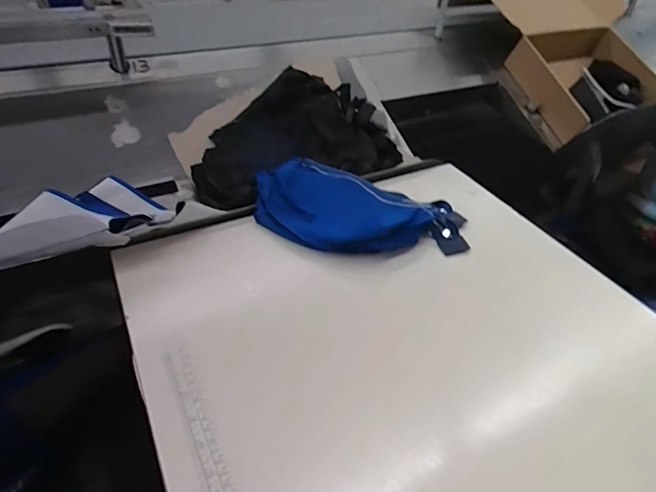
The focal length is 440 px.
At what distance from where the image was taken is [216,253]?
53.6cm

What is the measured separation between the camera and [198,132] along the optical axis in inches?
29.58

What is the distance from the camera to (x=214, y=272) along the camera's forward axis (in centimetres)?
52.6

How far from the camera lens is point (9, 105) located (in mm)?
631

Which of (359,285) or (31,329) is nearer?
(359,285)

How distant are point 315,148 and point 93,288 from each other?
449 millimetres

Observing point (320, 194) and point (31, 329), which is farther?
point (31, 329)

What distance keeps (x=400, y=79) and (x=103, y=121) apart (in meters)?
0.640

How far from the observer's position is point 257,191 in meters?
0.613

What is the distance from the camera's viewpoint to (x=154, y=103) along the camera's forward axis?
0.733m

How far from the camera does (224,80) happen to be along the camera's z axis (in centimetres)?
79.5

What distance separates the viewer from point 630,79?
1072 mm

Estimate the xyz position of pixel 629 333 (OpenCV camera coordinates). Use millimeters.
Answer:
(358, 104, 522)

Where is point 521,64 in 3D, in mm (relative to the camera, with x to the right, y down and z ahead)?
(472, -442, 1073)

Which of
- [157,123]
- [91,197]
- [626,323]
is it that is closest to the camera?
[626,323]

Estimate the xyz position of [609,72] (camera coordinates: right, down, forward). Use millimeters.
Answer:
(704, -433, 1100)

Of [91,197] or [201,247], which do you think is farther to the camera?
[91,197]

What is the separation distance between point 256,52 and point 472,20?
0.554 meters

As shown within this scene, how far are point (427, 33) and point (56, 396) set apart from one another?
1.205m

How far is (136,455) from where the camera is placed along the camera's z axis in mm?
703

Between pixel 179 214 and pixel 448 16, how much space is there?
879 millimetres

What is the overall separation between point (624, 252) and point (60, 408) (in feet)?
4.242

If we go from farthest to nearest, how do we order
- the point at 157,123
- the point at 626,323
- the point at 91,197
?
the point at 157,123
the point at 91,197
the point at 626,323
